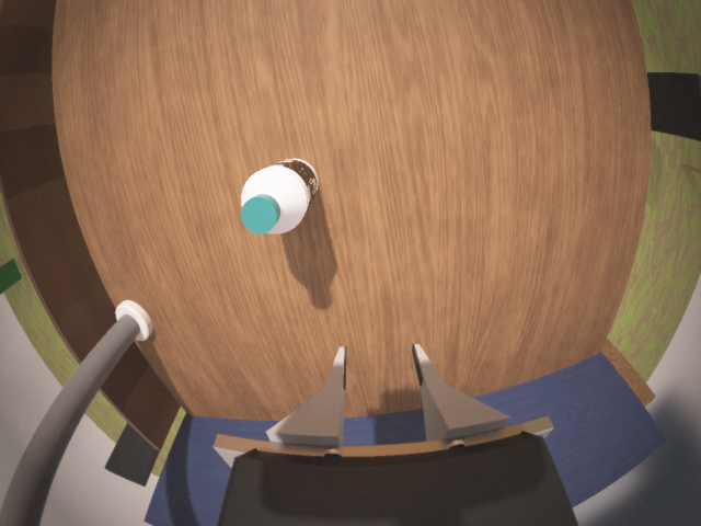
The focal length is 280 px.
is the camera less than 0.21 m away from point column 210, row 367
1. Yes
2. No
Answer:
2
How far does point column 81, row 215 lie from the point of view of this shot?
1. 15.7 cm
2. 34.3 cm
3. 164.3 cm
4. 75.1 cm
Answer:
2
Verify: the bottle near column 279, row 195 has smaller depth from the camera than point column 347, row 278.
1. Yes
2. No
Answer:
1
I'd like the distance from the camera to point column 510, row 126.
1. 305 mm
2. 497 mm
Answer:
1
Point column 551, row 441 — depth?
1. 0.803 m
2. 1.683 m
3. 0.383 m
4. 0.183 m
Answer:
3
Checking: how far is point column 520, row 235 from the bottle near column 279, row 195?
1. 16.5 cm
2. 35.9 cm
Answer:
2
